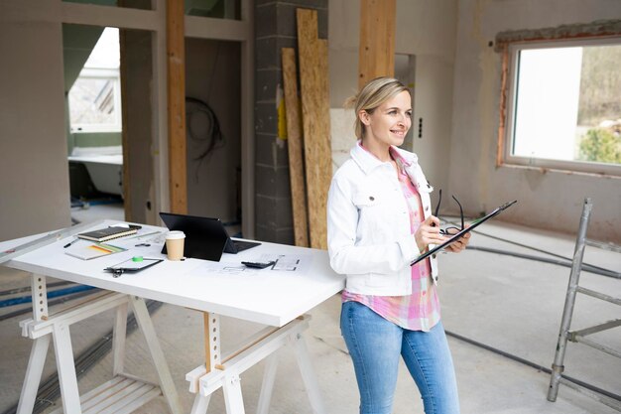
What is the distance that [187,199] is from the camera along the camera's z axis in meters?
6.26

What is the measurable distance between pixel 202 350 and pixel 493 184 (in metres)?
5.05

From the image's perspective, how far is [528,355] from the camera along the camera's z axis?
3.40 metres

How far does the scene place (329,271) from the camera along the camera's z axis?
212 cm

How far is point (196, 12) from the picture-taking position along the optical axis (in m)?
5.39

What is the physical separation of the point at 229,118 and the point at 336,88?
1217 millimetres

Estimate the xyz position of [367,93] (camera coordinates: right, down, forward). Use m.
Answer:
(0.19, -0.37, 1.91)

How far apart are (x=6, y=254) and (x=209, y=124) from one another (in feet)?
13.2

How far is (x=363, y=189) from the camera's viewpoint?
1.84 m

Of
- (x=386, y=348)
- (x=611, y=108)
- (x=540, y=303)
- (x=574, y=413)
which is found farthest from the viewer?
(x=611, y=108)

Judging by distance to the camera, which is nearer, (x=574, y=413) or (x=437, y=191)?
(x=574, y=413)

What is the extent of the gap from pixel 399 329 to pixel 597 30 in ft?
18.2

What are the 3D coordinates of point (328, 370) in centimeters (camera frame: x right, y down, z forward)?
(10, 90, 320)

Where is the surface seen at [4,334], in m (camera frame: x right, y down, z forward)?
(-1.91, 0.79, 3.64)

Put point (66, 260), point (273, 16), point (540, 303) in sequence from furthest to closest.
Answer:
1. point (273, 16)
2. point (540, 303)
3. point (66, 260)

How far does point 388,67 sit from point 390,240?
2021mm

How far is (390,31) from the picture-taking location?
3.56 m

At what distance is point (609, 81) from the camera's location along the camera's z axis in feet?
20.8

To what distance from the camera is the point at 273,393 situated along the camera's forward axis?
9.72ft

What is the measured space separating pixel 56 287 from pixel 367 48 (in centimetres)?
290

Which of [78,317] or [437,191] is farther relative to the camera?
[437,191]

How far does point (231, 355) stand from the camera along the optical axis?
2.02m

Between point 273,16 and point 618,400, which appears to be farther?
point 273,16
